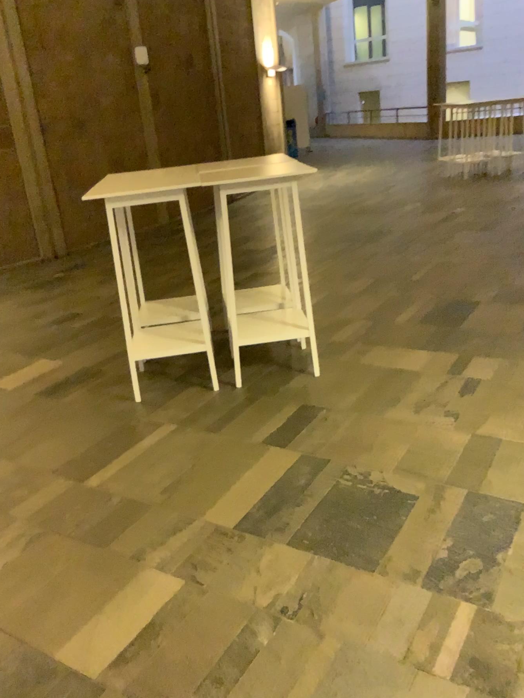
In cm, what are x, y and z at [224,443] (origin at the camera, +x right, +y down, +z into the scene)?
(-18, 46, 304)

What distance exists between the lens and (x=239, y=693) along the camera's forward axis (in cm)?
174

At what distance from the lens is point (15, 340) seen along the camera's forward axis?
15.7ft

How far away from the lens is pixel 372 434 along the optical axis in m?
2.98

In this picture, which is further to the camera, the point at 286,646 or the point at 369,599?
the point at 369,599

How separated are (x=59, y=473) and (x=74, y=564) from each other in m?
0.70

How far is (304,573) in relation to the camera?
2149mm

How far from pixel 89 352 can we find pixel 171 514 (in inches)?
84.5

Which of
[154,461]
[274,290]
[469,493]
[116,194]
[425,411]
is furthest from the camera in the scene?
[274,290]

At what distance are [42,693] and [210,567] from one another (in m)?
0.65

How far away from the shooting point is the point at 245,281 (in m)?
4.69

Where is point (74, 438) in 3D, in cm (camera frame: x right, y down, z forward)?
(-97, 46, 324)

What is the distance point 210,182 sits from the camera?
332cm

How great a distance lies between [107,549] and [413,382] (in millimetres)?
1873

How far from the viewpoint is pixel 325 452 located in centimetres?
287

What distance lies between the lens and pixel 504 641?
1.82 m

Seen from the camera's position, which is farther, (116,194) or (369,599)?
(116,194)

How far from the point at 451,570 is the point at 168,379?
2.19 meters

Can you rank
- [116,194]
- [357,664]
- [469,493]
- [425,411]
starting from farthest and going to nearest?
1. [116,194]
2. [425,411]
3. [469,493]
4. [357,664]

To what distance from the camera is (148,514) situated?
2.56 m

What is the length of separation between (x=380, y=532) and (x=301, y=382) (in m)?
1.39

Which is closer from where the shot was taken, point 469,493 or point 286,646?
point 286,646

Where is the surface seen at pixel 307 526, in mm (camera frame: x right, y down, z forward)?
(171, 671, 2385)
